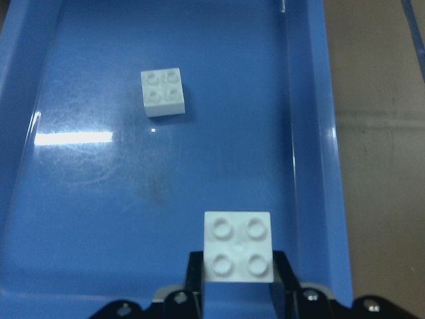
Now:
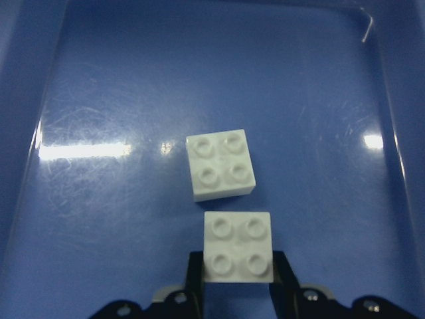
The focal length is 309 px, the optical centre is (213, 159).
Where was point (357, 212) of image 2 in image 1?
[256, 126]
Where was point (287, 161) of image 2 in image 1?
[212, 94]
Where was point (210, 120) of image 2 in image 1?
[162, 66]
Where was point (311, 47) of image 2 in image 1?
[237, 19]
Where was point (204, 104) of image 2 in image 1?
[158, 55]
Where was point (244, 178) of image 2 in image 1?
[177, 97]
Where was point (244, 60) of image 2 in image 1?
[189, 27]
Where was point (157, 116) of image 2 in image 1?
[125, 63]
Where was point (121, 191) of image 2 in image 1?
[99, 109]
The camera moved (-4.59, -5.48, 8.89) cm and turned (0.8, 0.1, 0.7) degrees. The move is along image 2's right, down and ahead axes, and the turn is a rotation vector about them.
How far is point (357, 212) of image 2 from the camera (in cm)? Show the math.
In image 1: (256, 126)
Lens distortion: small
Without the rotation = (256, 126) rotated by (-0.8, -0.1, -0.7) degrees = (255, 130)
Shift in x = 255 - 357 = -102 px
Pixels from centre = 255 - 213 = 42 px
Depth = (focal length × move right - pixels from centre × move ahead) / shift = (309 × (-4.59) - 42 × 8.89) / (-102) = (-1418.31 - 373.38) / (-102) = -1791.69 / (-102) = 17.6 cm
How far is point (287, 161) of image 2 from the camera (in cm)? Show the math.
In image 1: (212, 94)
Lens distortion: small
Without the rotation = (212, 94) rotated by (-0.8, -0.1, -0.7) degrees = (211, 99)
Shift in x = 211 - 287 = -76 px
Pixels from centre = 211 - 213 = -2 px
Depth = (focal length × move right - pixels from centre × move ahead) / shift = (309 × (-4.59) - (-2) × 8.89) / (-76) = (-1418.31 - (-17.78)) / (-76) = -1400.53 / (-76) = 18.4 cm
